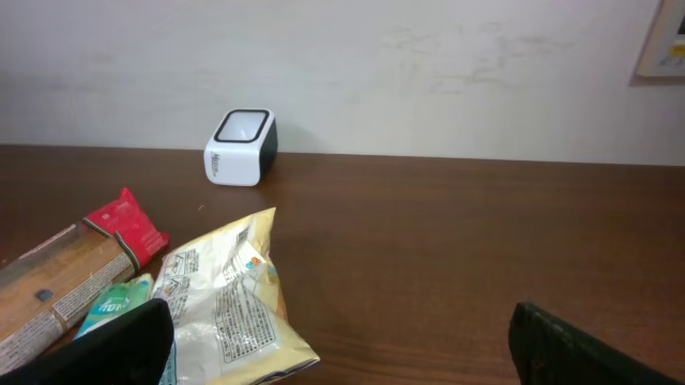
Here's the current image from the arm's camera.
The off-center distance of the packet near (239,347) from the gripper centerline is 6.6 cm to the left.
To be level with the packet near (239,347), the gripper must still advance 9.2 cm.
The TCP, moving up or down in the tool frame to center on the packet near (239,347), needs to go 11.7 cm down.
